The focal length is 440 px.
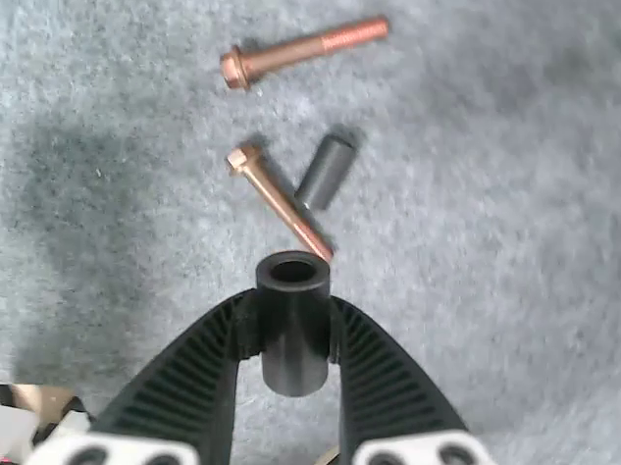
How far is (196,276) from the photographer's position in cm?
24.5

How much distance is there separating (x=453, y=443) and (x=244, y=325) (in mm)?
59

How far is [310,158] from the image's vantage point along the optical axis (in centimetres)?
22.2

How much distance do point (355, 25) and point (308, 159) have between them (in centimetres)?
6.4

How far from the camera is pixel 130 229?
239 mm

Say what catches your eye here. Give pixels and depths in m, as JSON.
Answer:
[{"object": "loose black sleeve", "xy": [324, 173], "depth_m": 0.208}, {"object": "upright black sleeve", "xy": [293, 328], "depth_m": 0.111}]

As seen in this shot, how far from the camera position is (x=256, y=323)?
0.117m

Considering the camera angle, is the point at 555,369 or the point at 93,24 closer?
the point at 93,24

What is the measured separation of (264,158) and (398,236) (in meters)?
0.081

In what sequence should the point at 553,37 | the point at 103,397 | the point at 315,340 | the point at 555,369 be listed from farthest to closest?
the point at 103,397
the point at 555,369
the point at 553,37
the point at 315,340

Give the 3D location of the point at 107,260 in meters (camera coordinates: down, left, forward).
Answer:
(0.015, 0.111, 0.245)

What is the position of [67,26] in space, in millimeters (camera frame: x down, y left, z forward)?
(-95, 113, 208)

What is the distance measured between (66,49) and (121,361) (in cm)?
17.1

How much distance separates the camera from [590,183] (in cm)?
21.9

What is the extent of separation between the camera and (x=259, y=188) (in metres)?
0.218

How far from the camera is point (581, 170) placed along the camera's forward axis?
217 millimetres

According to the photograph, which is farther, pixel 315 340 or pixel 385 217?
pixel 385 217

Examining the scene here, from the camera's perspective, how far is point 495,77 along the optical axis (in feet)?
0.675
